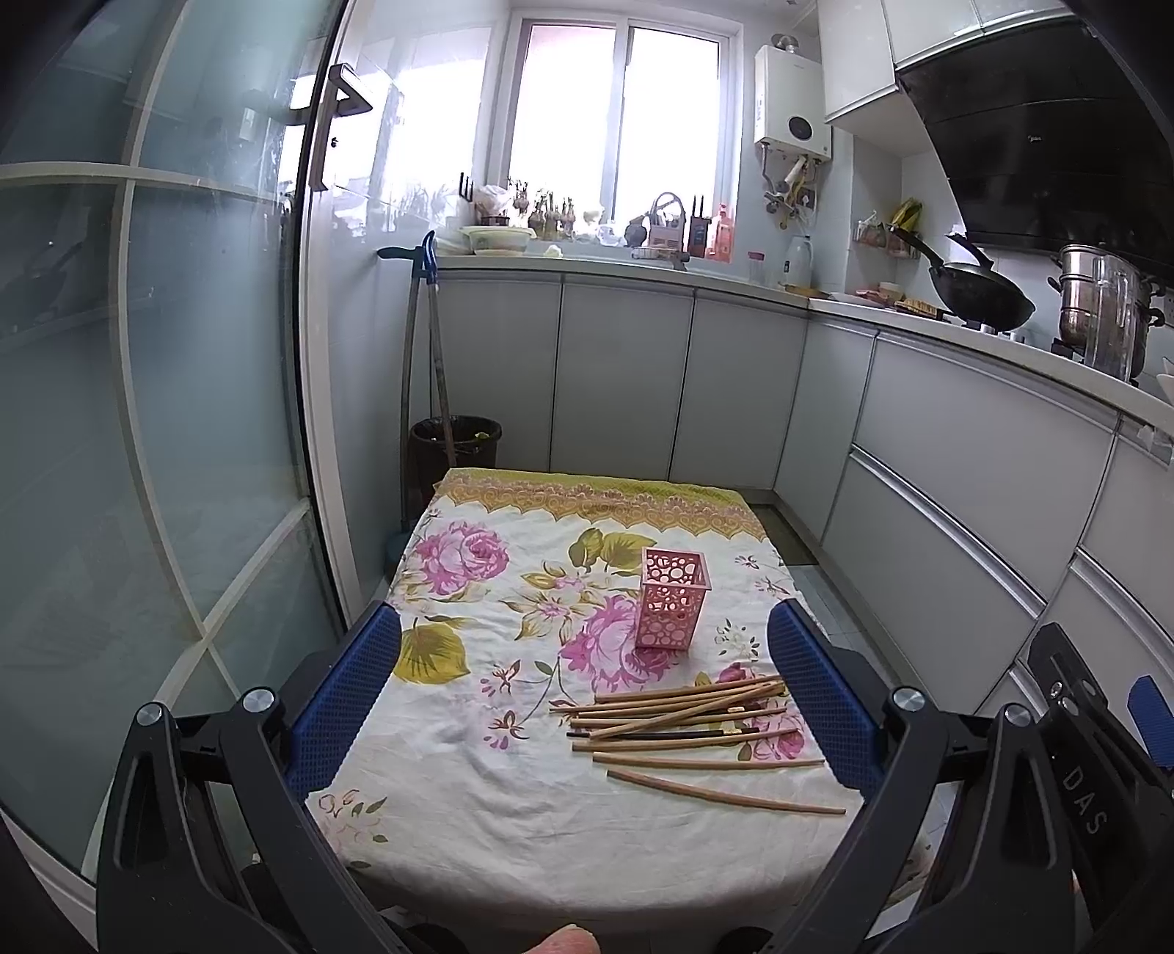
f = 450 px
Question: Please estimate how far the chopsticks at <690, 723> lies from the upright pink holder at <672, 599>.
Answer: 13.8 centimeters

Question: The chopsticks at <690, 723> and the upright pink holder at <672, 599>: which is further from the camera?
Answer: the upright pink holder

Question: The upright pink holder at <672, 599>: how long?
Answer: 12.2 centimeters

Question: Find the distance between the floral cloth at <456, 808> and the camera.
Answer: 29.3 centimeters

